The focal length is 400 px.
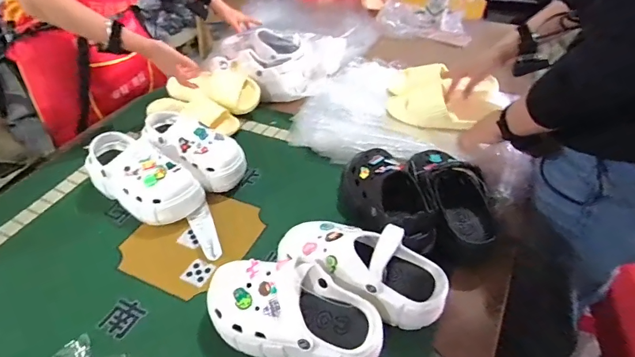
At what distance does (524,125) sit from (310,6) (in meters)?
0.96

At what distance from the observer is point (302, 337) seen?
498 mm

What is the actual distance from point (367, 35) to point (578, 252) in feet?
2.86

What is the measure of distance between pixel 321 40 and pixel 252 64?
204 mm

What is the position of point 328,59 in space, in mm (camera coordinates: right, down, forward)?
(29, -329, 1107)

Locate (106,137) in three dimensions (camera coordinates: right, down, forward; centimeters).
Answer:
(-40.7, -8.0, 77.8)

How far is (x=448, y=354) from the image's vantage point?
0.60 metres

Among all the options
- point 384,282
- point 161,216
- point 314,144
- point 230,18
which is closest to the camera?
point 384,282

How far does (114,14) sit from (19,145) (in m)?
0.37

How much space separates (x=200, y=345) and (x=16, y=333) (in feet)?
0.94

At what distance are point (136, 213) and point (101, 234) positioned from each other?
0.250ft

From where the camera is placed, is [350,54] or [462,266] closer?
[462,266]

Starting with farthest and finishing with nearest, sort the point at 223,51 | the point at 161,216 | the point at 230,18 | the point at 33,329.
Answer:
the point at 230,18 → the point at 223,51 → the point at 161,216 → the point at 33,329

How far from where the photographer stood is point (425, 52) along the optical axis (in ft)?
4.06

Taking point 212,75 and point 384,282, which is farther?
point 212,75

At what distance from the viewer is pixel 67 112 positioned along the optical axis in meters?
0.99

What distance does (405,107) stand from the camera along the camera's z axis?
0.92 m

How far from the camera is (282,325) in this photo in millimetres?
514

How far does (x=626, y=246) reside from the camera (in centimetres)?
62.9

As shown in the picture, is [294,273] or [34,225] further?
[34,225]

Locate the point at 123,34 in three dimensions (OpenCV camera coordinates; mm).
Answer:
(-397, -294, 824)

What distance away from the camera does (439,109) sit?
874mm

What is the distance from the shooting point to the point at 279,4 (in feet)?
4.54
